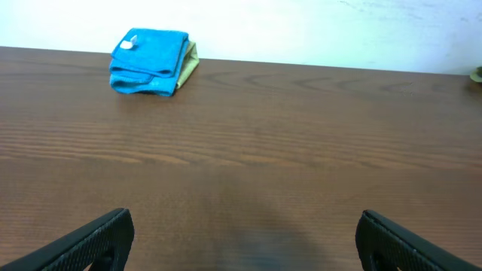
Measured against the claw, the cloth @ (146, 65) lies left.
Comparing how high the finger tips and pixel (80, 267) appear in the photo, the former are higher.
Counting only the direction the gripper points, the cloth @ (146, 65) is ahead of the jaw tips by 375 mm.
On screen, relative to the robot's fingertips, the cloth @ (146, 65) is higher.
